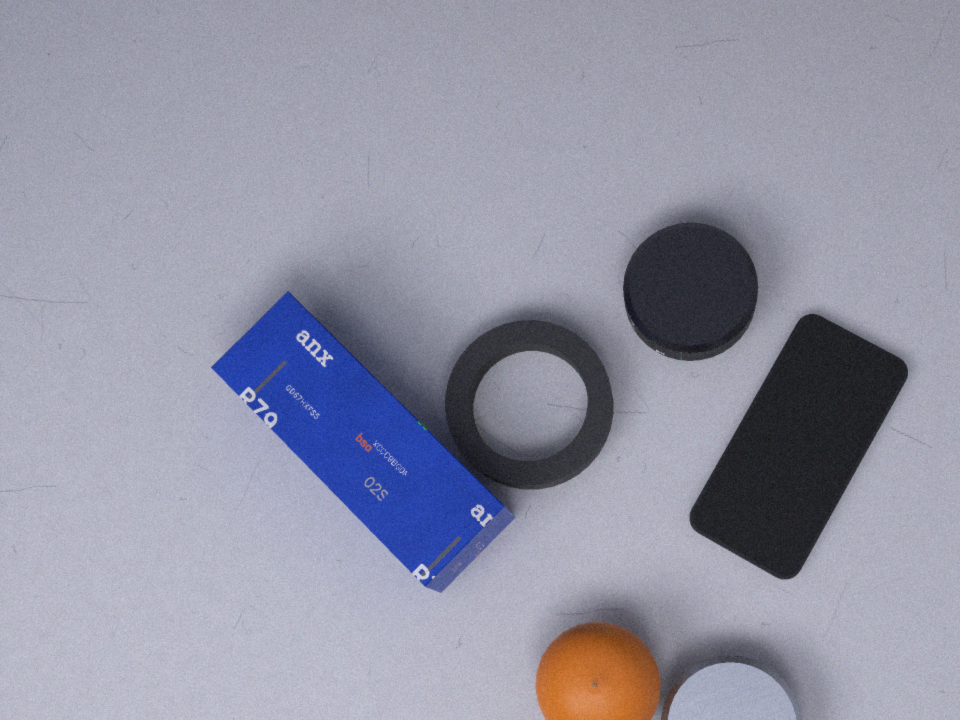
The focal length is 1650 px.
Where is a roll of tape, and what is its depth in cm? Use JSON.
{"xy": [504, 347], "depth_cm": 106.3}
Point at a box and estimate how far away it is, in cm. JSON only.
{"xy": [363, 444], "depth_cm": 101.5}
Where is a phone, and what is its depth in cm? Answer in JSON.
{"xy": [798, 446], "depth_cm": 104.4}
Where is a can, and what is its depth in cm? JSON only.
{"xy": [690, 291], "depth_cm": 104.4}
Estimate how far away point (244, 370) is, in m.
1.034
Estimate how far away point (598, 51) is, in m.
1.119
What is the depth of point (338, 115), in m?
1.133
